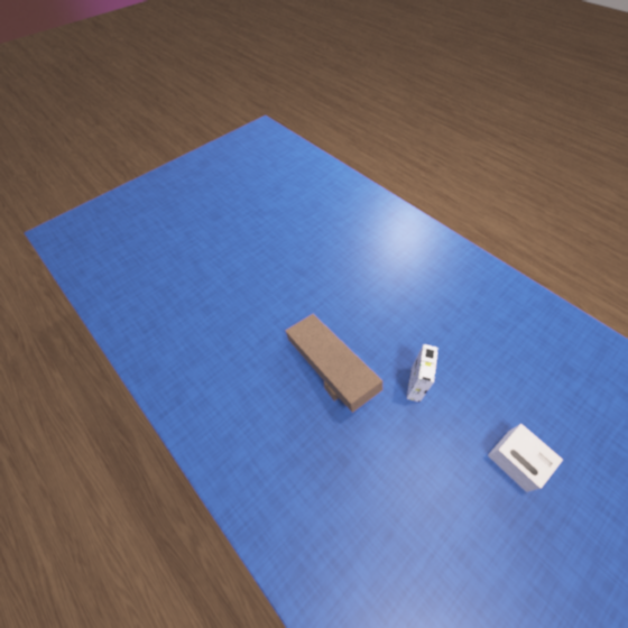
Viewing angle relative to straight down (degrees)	33 degrees
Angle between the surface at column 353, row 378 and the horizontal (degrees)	14 degrees
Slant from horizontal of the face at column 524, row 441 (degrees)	0 degrees
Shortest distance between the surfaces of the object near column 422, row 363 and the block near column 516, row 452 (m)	0.13 m
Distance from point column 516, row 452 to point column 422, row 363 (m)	0.19 m
